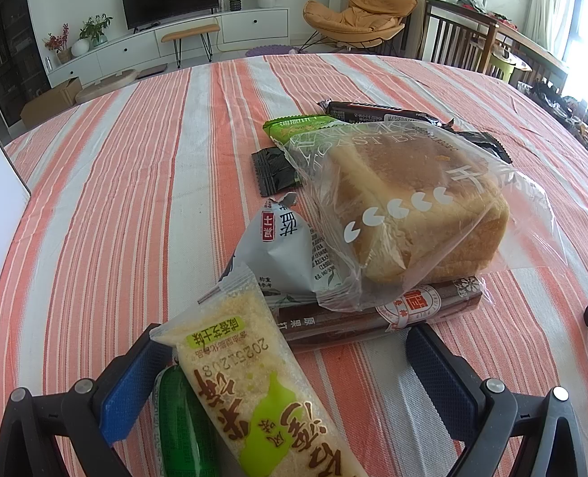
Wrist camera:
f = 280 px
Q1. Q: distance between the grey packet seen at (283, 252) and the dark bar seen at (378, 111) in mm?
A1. 161

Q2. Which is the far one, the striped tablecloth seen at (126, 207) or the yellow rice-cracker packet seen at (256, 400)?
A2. striped tablecloth

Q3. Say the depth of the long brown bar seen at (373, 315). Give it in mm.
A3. 99

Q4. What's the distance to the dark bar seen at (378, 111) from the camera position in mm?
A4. 194

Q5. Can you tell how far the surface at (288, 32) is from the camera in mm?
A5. 1980

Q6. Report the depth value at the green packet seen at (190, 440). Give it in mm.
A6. 67

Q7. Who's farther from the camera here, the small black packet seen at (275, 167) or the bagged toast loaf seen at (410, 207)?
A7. small black packet

